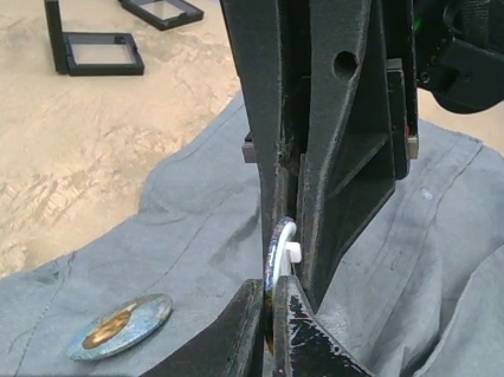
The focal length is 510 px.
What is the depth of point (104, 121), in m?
0.436
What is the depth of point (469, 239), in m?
0.423
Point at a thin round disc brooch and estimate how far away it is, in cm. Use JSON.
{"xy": [116, 332], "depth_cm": 28.4}
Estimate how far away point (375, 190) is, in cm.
20.8
